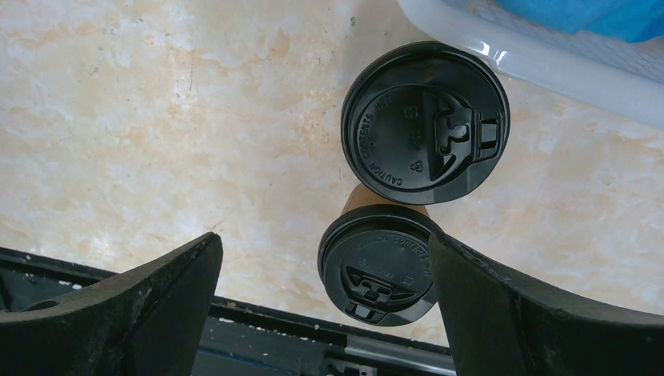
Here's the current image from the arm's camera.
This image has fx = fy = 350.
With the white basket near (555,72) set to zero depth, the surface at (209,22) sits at 11.2 centimeters.
